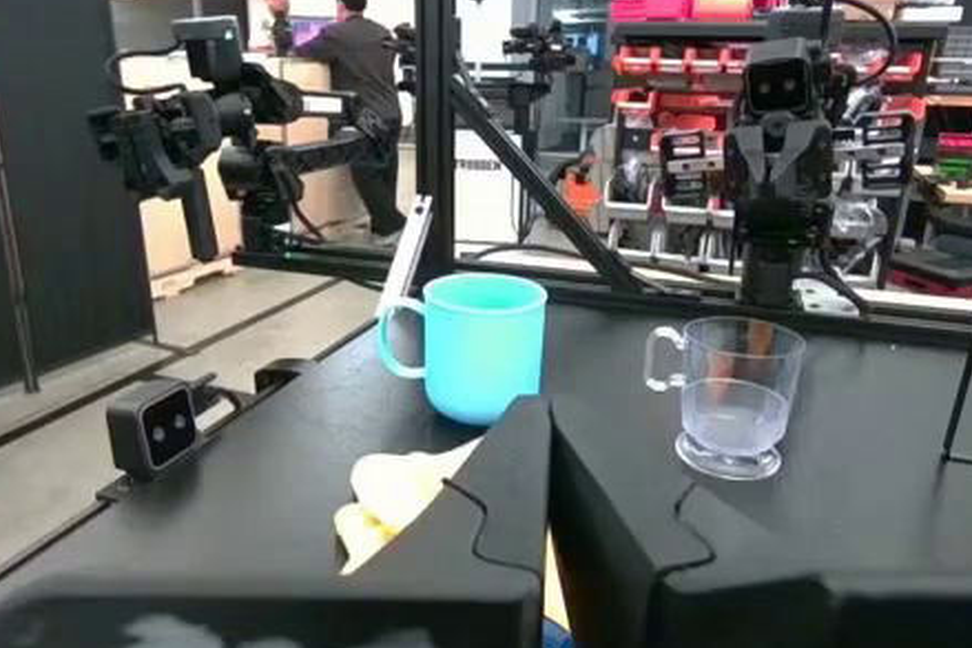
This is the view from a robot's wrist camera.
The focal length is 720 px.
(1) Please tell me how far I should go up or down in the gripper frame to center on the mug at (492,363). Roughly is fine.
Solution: Shift 16 centimetres down.
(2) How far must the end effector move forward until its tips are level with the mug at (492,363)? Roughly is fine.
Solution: Close to 35 centimetres.
